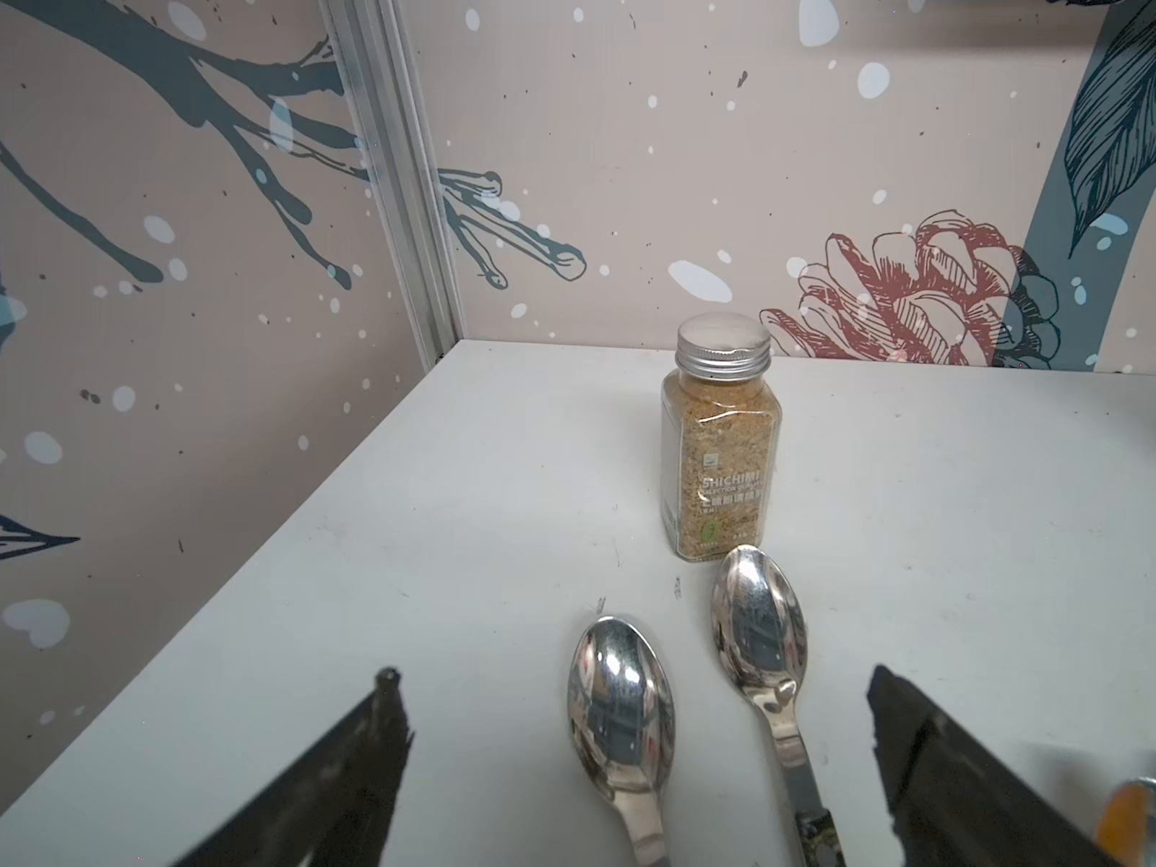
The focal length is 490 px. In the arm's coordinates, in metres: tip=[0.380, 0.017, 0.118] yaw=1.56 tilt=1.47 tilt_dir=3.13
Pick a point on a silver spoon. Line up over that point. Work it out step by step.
Silver spoon: at (619, 688)
Where the gripper would land: below the image
Error right in the image ≈ -0.008 m
Error up in the image ≈ 0.050 m
Image right, in the arm's axes = (cos(yaw), sin(yaw)) = (cos(1.56), sin(1.56)) = (0.011, 1.000)
Image up, in the arm's axes = (-sin(yaw), cos(yaw)) = (-1.000, 0.011)
Move = error right × image right + error up × image up = -0.008 × (0.011, 1.000) + 0.050 × (-1.000, 0.011) = (-0.050, -0.007) m
Target = tip + move = (0.380, 0.017) + (-0.050, -0.007) = (0.330, 0.010) m
Distance to move = √((-0.050)² + (-0.007)²) = 0.050 m
Lined up before the move (within 0.02 m)? 0.050 ≥ 0.02, so no
